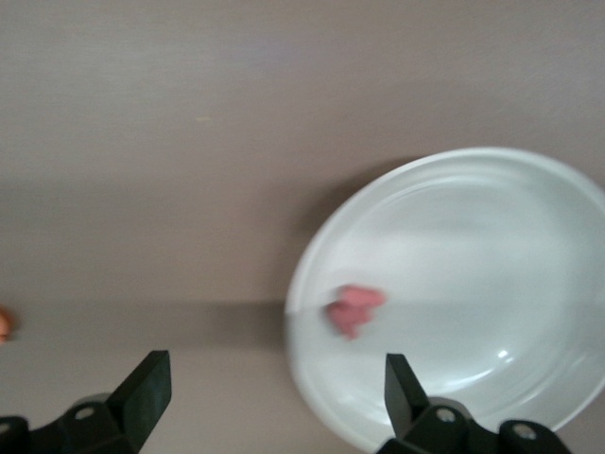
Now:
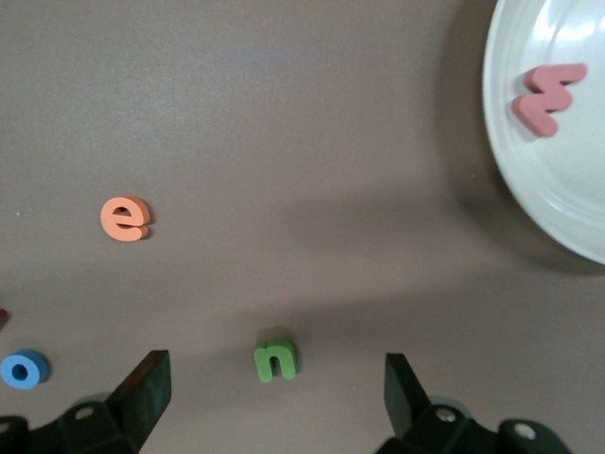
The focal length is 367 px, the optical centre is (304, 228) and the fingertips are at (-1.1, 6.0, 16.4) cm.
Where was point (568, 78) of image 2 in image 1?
[371, 299]
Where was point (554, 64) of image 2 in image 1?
[362, 285]
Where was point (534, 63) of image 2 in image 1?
[348, 280]
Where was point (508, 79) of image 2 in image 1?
[326, 288]
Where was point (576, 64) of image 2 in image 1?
[378, 289]
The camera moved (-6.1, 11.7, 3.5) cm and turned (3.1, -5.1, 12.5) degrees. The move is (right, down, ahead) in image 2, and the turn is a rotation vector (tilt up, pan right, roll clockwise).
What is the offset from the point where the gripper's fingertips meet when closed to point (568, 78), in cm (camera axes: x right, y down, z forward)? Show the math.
In image 1: (371, 299)
Lens distortion: small
Without the rotation = (371, 299) rotated by (-3.1, 5.1, -12.5) degrees = (423, 301)
Shift in y = 301 - 78 = 223 px
Pixels from centre = 301 - 228 = 73 px
Depth = (focal length · move down - pixels from centre · move ahead) / shift = (367 · 11.7 - 73 · 3.5) / 223 = (4293.9 - 255.5) / 223 = 4038.4 / 223 = 18.1 cm
Right of the camera ≈ 13.2 cm
Down from the camera ≈ -7.5 cm
From the fingertips = (right, down, depth) - fingertips = (13.2, -7.5, 18.1) - (-1.1, 6.0, 16.4) = (14.3, -13.5, 1.7) cm
Would closing now pinch that exact spot? no
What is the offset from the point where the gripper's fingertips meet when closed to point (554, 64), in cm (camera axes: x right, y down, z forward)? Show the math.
In image 1: (362, 285)
Lens distortion: small
Without the rotation = (362, 285) rotated by (-3.1, 5.1, -12.5) degrees = (410, 289)
Shift in y = 289 - 64 = 225 px
Pixels from centre = 289 - 228 = 61 px
Depth = (focal length · move down - pixels from centre · move ahead) / shift = (367 · 11.7 - 61 · 3.5) / 225 = (4293.9 - 213.5) / 225 = 4080.4 / 225 = 18.1 cm
Right of the camera ≈ 12.5 cm
Down from the camera ≈ -8.2 cm
From the fingertips = (right, down, depth) - fingertips = (12.5, -8.2, 18.1) - (-1.1, 6.0, 16.4) = (13.6, -14.2, 1.7) cm
Would closing now pinch that exact spot? no
